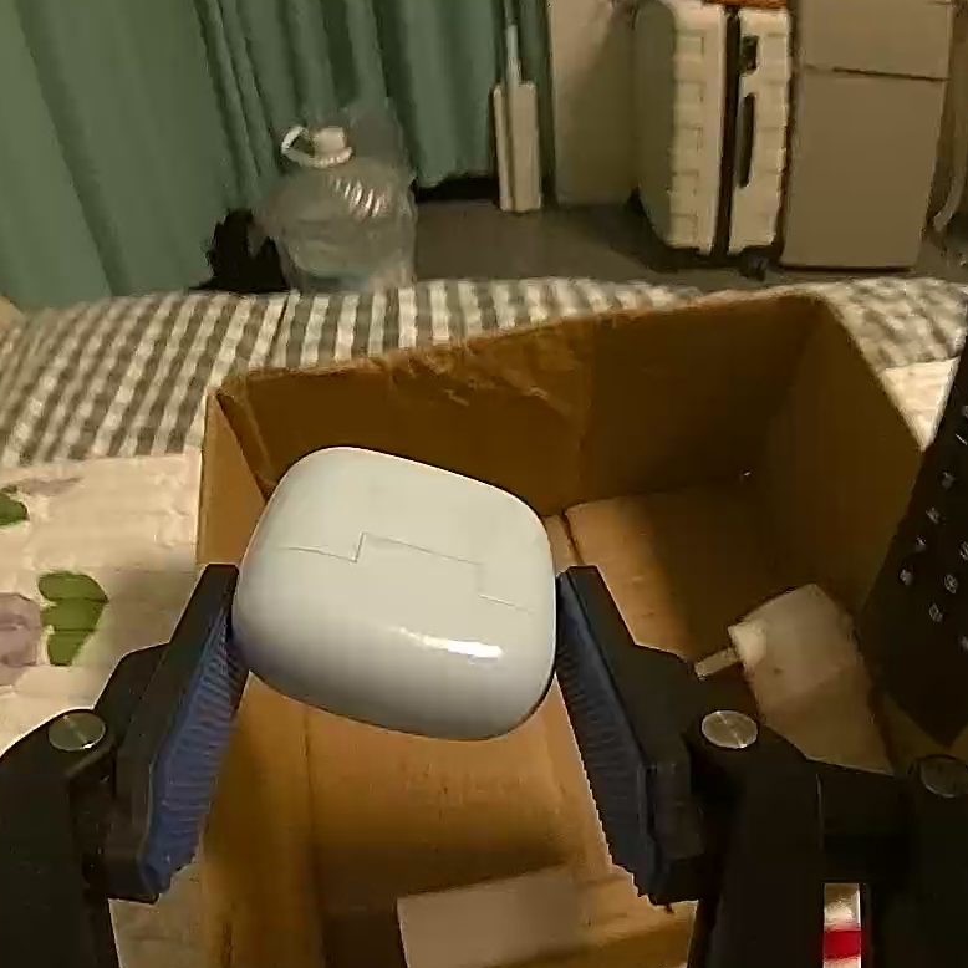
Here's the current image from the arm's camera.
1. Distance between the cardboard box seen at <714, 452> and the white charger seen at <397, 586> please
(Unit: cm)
24.0 cm
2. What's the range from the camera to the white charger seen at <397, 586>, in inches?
4.0 in
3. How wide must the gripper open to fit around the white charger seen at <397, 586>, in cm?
4.5 cm
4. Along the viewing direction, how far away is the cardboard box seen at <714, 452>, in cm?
30.2 cm
